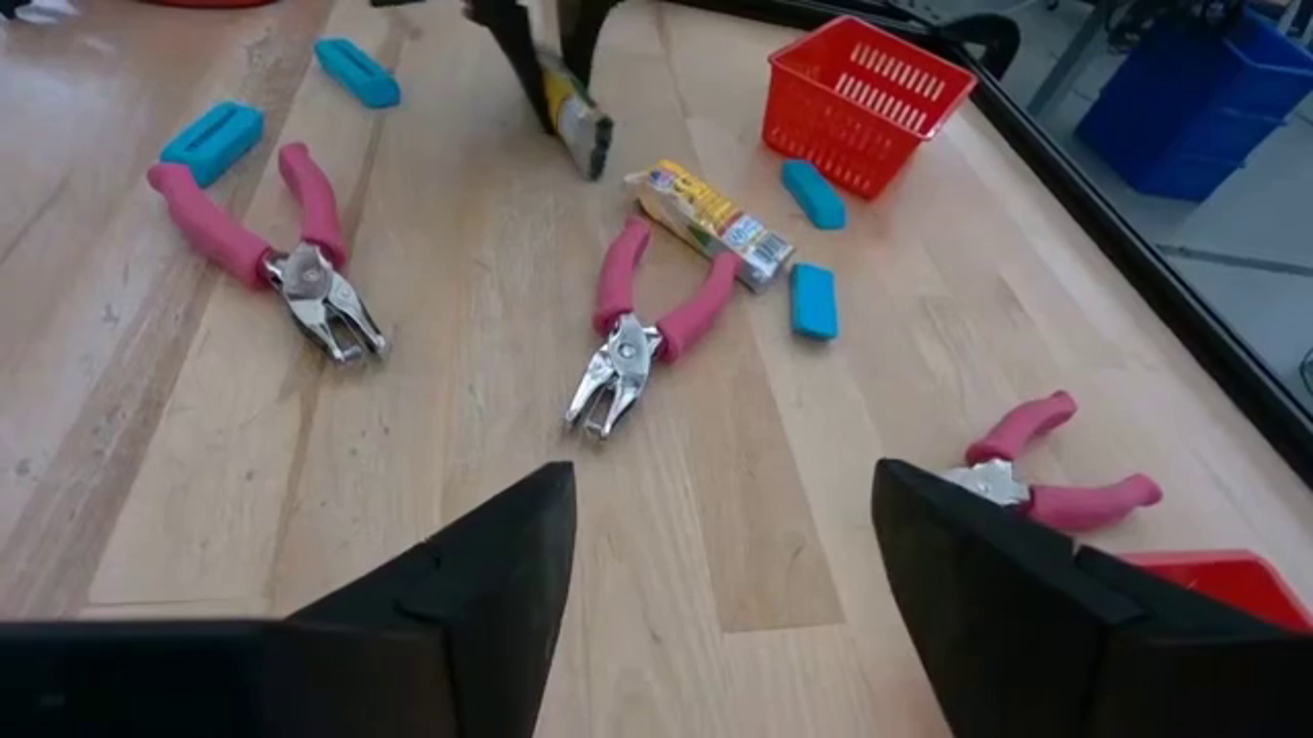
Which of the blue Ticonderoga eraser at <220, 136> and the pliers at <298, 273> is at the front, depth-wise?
the pliers

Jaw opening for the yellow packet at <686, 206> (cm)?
about 3.0 centimeters

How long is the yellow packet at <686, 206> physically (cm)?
about 9.0 centimeters

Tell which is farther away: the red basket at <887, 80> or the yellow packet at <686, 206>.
the red basket

